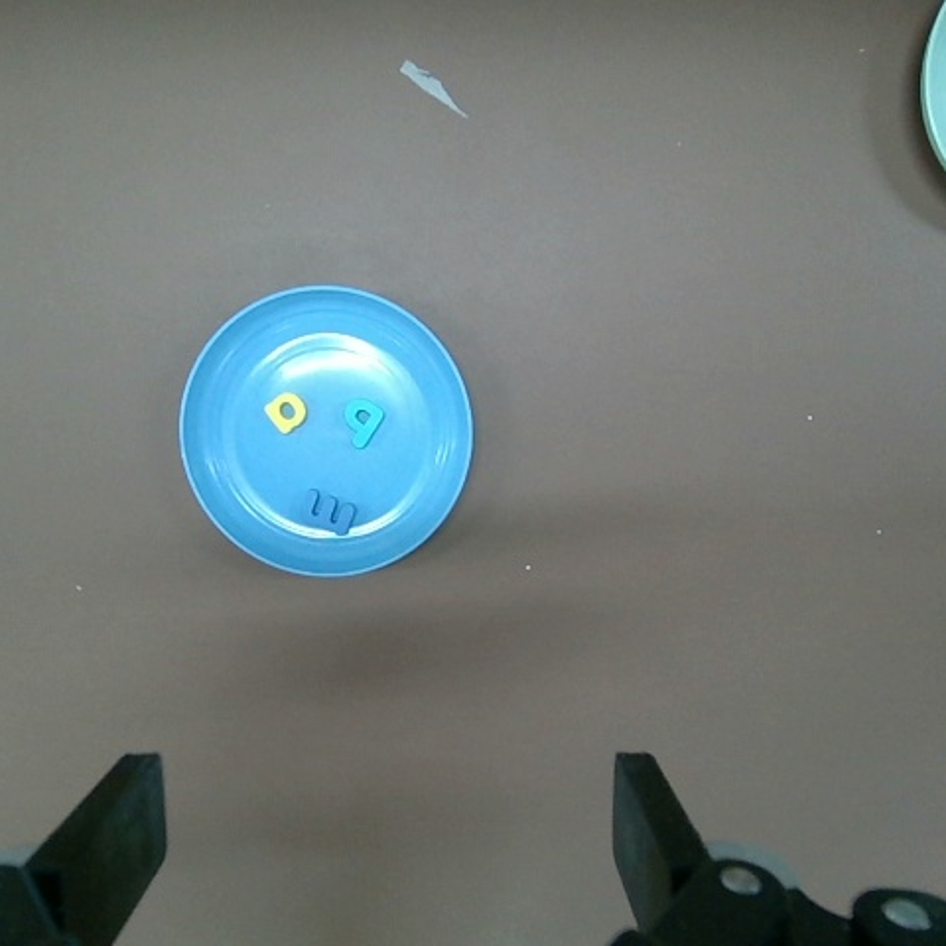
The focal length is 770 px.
**Question:** how much do i slide the jaws over and up or down so they're lined up on the round mid-blue plate near (227, 483)
Use a full sentence.
**Answer:** For a straight-on approach to the round mid-blue plate near (227, 483), shift the end effector 13.7 cm left and 2.9 cm up.

**Question:** How far does the TCP still need to travel forward to reach the level of the round mid-blue plate near (227, 483)? Use a full sentence.
**Answer:** In the gripper's forward direction, the gap from the tips to the round mid-blue plate near (227, 483) measures 36.9 cm.

